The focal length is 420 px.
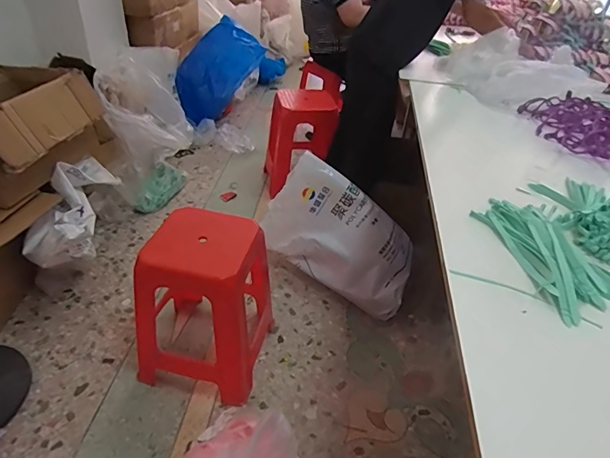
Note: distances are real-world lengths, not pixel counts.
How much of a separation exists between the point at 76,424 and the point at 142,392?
0.183 meters

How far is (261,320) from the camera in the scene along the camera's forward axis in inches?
54.18

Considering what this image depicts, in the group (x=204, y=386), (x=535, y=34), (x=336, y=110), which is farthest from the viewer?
(x=336, y=110)

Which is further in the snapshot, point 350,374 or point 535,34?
point 535,34

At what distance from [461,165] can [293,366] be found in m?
0.866

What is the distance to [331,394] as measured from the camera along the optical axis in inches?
52.28

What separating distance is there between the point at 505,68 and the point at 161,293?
50.84 inches

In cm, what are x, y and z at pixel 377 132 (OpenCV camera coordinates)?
(28.4, -38.0, 166.0)

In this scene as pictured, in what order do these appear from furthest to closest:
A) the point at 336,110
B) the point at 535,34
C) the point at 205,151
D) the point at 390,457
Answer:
the point at 205,151 > the point at 336,110 > the point at 535,34 > the point at 390,457

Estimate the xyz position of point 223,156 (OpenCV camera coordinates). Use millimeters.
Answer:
(-496, -438, 2562)

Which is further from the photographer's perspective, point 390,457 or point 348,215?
point 348,215

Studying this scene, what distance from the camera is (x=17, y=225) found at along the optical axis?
4.526 feet

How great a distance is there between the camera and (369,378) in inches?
54.27

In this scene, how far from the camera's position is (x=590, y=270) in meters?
0.638

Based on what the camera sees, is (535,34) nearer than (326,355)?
No

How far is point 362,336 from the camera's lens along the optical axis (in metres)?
1.511

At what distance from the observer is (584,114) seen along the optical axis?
43.66 inches

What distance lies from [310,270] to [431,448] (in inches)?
28.68

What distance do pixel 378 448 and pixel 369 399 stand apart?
153mm

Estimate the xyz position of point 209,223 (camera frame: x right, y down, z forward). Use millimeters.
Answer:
(-267, -14, 1182)

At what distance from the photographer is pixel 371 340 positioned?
1491 millimetres

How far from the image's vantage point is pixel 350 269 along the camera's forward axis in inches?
60.88

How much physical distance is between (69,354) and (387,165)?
4.386 feet
